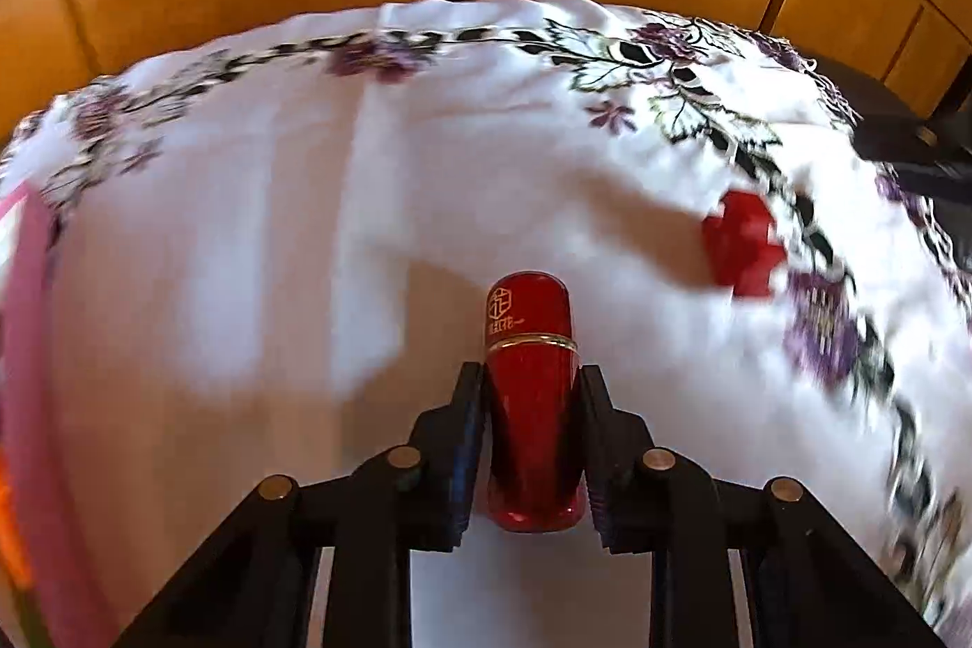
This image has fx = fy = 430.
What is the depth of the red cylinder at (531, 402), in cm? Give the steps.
Actual size ~ 2.2 cm
Edges: (489, 403), (574, 401)
Size in pixels = sqrt((574 - 489)**2 + (403 - 401)**2) = 85 px
Depth = focal length * actual size / size in pixels = 430 * 2.2 / 85 = 11.1 cm
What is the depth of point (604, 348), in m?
0.14
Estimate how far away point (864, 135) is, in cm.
12.4
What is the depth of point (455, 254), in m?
0.15
